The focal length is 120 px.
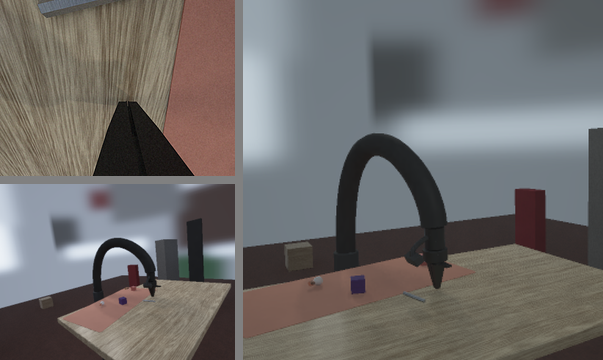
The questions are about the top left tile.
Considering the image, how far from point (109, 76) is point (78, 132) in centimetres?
7.6

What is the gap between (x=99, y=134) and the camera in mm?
135

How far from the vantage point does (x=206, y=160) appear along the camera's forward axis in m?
0.163

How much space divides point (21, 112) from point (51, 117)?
0.028 metres

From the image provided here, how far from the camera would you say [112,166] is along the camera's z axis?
4.8 centimetres

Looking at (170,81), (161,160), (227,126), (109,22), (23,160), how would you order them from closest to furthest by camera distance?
(161,160), (109,22), (170,81), (227,126), (23,160)

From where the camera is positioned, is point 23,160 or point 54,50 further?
point 23,160

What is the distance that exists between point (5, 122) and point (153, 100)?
0.150m

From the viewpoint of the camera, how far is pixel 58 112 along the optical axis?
0.385ft

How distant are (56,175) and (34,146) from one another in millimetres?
71

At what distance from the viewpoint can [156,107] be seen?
0.384 ft

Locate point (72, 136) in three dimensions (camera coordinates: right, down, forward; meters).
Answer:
(-0.051, 0.055, 0.136)

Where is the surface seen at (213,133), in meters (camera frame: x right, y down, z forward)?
(0.108, 0.051, 0.135)

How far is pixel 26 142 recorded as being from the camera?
139 mm

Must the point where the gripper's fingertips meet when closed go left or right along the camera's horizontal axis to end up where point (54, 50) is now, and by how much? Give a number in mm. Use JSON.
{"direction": "left", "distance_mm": 55}

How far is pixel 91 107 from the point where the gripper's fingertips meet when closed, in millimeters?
34

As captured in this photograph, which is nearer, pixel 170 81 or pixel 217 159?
pixel 170 81

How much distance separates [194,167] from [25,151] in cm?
22.6

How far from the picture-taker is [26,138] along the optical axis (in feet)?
0.444

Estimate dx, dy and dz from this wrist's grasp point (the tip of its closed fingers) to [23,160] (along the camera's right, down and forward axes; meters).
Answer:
(-0.132, 0.080, 0.050)

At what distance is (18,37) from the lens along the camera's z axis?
0.272 feet

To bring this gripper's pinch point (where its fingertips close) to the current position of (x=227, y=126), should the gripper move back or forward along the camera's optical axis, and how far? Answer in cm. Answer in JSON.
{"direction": "forward", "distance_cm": 2.2}

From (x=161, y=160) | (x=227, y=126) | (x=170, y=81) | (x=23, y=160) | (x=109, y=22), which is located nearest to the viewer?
(x=161, y=160)

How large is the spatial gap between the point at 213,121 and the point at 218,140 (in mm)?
37

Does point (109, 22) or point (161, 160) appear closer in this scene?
point (161, 160)

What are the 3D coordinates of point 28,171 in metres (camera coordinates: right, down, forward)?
(-0.126, 0.118, 0.171)

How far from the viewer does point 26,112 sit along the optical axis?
11.6cm
